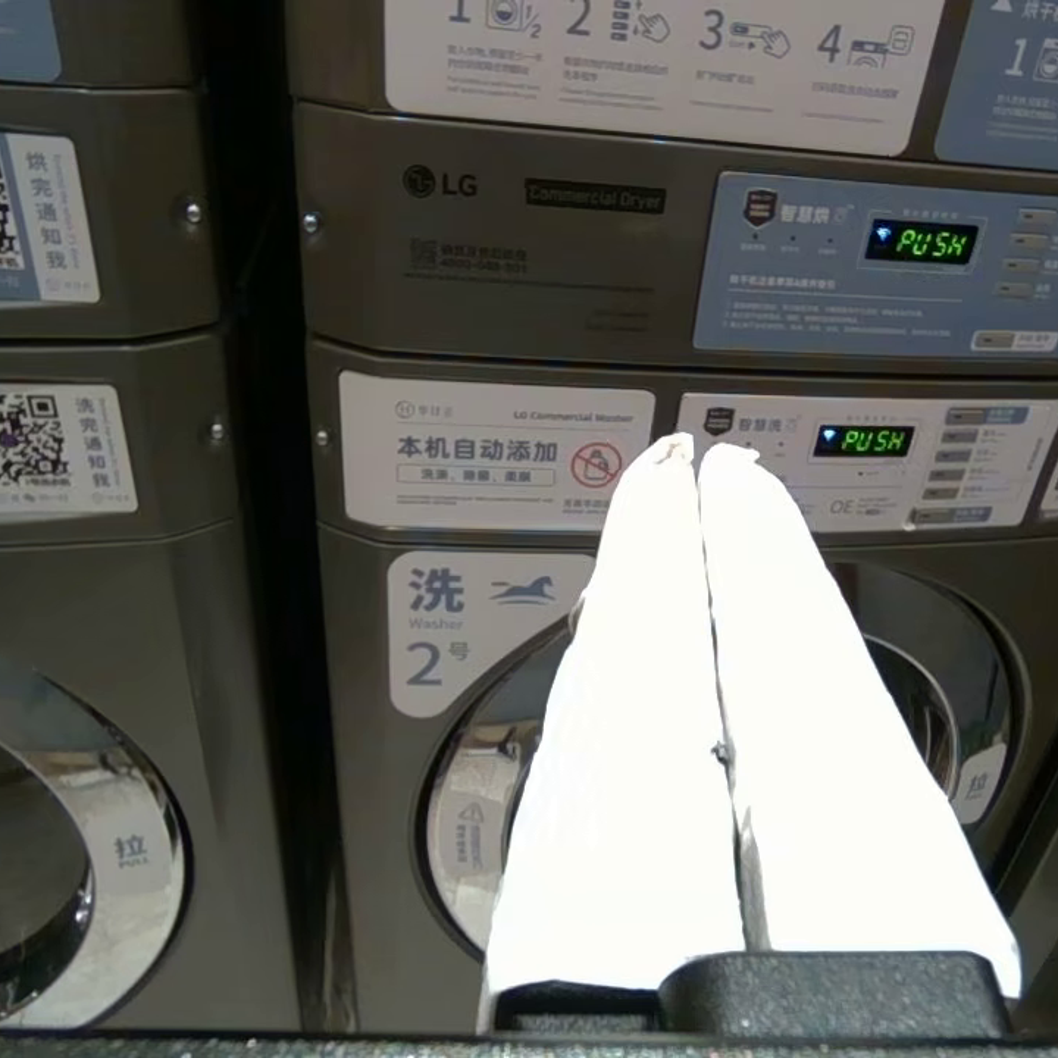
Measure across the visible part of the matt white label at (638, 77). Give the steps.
Physical size ≈ 28.5 cm
Edge pixels: (387, 77), (925, 77)
Size in the image = 925 - 387 = 538 px
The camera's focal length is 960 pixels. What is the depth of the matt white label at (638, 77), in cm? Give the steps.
Depth = focal length · physical size / size in the image = 960 · 28.5 / 538 = 50.9 cm
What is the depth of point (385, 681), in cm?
70.8
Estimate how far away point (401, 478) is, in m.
0.611
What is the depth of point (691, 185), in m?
0.529
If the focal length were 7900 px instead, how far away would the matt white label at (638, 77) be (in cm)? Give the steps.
Depth = focal length · physical size / size in the image = 7900 · 28.5 / 538 = 418.5 cm
